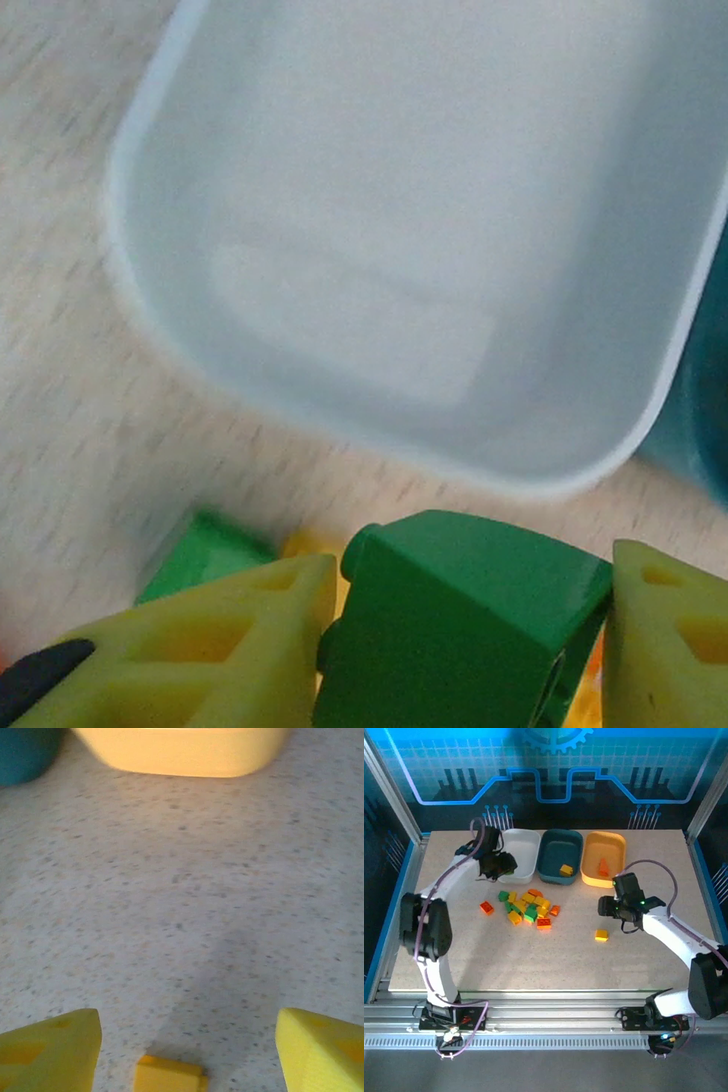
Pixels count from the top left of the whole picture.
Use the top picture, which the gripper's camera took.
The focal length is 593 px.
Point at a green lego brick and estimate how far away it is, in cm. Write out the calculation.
Location: (454, 609)
Endpoints: (338, 619), (604, 619)
Span in pixels = 604 − 338 = 266 px
Actual span ≈ 3.5 cm
Depth = focal length × actual span / span in pixels = 593 × 3.5 / 266 = 7.8 cm
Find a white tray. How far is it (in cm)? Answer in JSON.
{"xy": [423, 226], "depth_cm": 22.1}
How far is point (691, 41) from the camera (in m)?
0.232
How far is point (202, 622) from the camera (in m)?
0.070
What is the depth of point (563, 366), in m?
0.226
